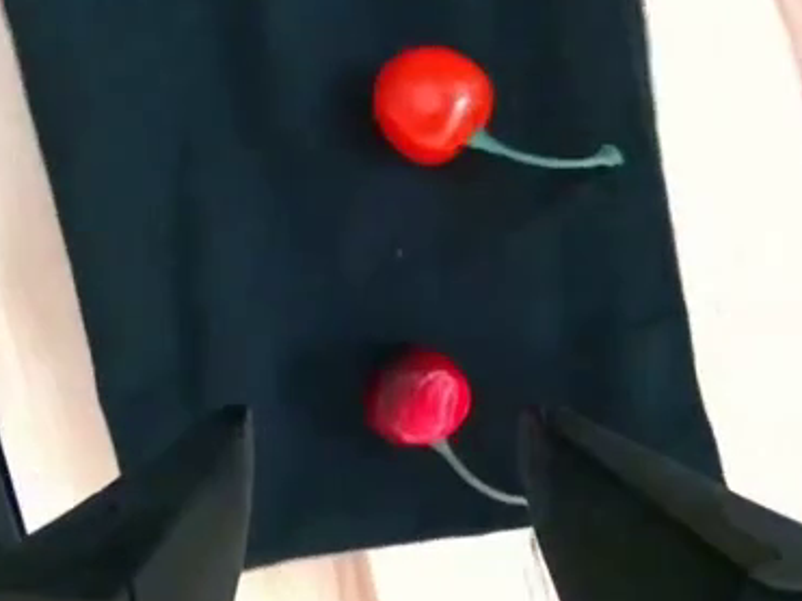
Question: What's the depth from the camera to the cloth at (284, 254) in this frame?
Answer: 16.3 cm

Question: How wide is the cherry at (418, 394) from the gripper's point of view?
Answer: 2.2 cm

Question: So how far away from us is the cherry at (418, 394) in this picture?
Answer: 15.1 cm

